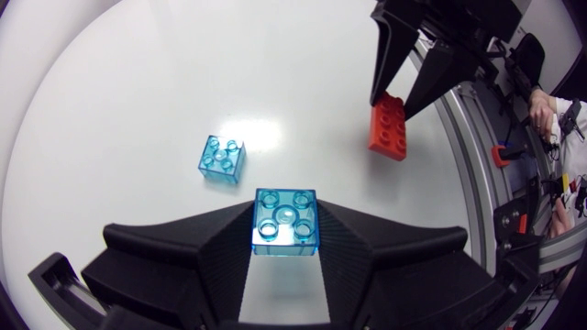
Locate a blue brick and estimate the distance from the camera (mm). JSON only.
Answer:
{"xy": [285, 220], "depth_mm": 95}

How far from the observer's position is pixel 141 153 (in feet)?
0.576

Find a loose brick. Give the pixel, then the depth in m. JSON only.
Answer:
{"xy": [222, 157], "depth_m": 0.161}

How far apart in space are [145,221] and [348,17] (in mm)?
422

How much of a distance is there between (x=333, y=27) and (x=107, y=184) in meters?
0.375

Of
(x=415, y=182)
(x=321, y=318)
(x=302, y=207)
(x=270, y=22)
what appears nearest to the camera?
(x=302, y=207)

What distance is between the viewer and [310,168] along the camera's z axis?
182mm

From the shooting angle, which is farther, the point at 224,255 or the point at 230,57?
the point at 230,57

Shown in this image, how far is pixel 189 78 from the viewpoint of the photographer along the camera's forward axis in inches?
8.72

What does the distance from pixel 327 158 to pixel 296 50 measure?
6.04 inches

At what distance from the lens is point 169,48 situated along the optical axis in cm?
24.9

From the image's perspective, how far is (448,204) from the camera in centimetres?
17.1

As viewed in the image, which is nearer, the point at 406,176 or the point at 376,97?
the point at 376,97

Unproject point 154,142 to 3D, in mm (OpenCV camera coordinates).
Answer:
(-131, -7, 182)

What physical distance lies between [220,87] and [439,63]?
218 millimetres

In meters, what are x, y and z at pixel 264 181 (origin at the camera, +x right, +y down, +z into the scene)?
(-0.016, 0.027, 0.174)

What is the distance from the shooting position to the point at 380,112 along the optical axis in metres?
0.155

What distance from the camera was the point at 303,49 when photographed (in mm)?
255

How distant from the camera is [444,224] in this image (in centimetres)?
16.2
